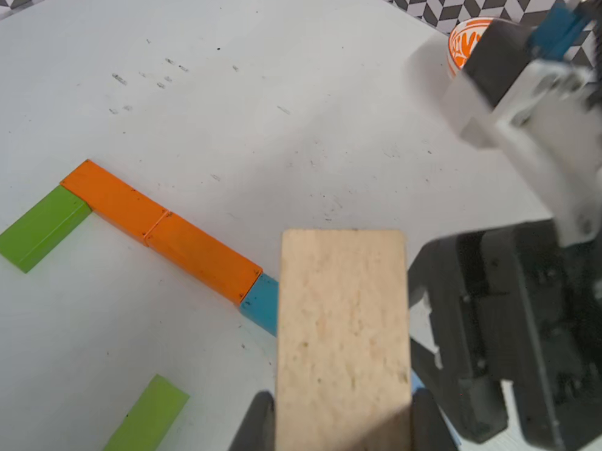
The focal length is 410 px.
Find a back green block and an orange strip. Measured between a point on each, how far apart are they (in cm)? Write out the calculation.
Back green block: at (59, 213), depth: about 31.2 cm
Orange strip: at (111, 198), depth: about 32.2 cm
Offset across the image: about 3.7 cm
Depth offset = 32.2 - 31.2 = 1.0 cm
Total distance = sqrt(offset across the image^2 + depth offset^2) = sqrt(3.7^2 + 1.0^2) = 3.8 cm
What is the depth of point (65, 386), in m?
0.263
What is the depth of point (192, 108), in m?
0.399
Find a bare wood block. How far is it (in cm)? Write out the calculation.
Location: (342, 377)
Edge pixels: (277, 371), (409, 371)
Span in the image = 409 - 277 = 132 px
True span: about 2.8 cm
Distance = focal length * true span / span in the image = 410 * 2.8 / 132 = 8.7 cm
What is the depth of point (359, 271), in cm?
9.7
